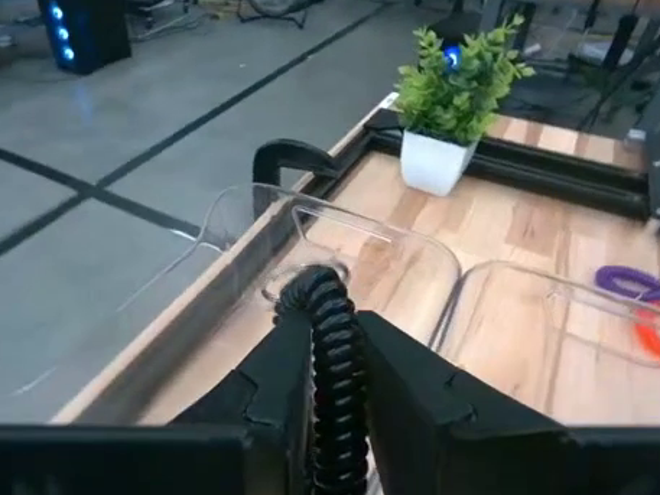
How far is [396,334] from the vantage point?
0.092m

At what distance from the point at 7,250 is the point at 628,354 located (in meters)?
1.943

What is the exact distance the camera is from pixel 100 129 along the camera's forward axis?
2474 millimetres

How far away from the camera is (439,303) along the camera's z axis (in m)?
0.402

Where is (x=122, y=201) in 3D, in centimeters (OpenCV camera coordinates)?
(-90.0, -20.0, 195.3)

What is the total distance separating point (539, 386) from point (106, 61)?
12.112ft

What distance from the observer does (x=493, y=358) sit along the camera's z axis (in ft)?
1.187

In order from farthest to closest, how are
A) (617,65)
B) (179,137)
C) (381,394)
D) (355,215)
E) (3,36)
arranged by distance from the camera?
(3,36) → (617,65) → (179,137) → (355,215) → (381,394)

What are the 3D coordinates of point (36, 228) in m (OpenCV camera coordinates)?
(-1.175, -0.076, 1.775)

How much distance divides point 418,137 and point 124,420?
0.375 m

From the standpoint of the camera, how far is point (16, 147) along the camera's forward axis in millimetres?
2266

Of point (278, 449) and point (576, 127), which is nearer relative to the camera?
point (278, 449)

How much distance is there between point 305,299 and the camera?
106 mm

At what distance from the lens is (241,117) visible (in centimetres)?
264.9

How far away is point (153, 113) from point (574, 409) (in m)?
2.761

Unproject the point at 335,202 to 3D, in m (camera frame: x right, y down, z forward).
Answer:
(0.005, -0.048, 0.508)

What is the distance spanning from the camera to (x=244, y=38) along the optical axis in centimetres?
375.1

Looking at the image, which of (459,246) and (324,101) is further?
(324,101)

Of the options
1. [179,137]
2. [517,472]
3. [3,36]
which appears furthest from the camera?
[3,36]

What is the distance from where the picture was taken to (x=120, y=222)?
6.023ft

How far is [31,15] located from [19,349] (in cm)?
312.1

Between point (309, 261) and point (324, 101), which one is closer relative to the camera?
point (309, 261)

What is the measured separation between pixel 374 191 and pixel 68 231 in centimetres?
165.2
